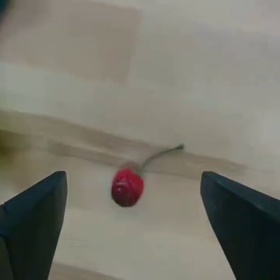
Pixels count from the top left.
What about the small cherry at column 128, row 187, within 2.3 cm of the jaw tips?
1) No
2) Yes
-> 1)
